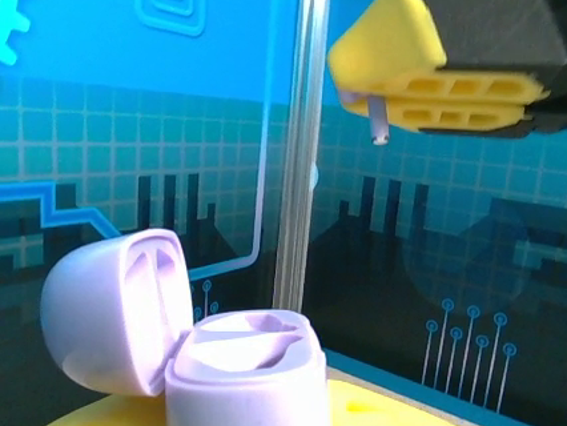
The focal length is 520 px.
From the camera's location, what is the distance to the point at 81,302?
6.6cm

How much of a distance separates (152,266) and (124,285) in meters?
0.011

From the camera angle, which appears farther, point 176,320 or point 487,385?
point 487,385

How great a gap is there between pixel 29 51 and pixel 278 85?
41.3 centimetres

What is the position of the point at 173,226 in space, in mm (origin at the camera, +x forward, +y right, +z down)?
(700, -150, 19)

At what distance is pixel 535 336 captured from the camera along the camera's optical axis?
0.713m

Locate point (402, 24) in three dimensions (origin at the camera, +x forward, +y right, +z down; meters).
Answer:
(0.159, 0.036, -0.057)

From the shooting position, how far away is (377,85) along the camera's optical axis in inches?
6.75

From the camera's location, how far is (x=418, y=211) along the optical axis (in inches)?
31.10

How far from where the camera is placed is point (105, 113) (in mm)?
584

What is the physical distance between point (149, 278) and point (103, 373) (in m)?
0.015

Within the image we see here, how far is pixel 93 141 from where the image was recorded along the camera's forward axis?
57.8 cm

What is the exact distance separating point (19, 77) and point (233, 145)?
13.16 inches

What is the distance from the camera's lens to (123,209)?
0.626m

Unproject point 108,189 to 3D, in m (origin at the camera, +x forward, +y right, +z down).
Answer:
(0.603, -0.208, -0.028)

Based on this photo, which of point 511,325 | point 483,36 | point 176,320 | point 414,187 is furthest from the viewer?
point 414,187

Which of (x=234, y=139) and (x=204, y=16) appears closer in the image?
(x=204, y=16)

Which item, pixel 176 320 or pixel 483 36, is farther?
pixel 483 36

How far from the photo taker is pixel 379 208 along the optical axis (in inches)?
32.48

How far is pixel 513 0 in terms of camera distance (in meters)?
0.152

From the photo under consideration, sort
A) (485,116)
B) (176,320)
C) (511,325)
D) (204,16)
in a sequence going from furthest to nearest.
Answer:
(511,325) > (204,16) > (485,116) > (176,320)

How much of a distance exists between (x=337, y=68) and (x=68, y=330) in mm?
138

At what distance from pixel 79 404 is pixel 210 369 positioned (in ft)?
2.096
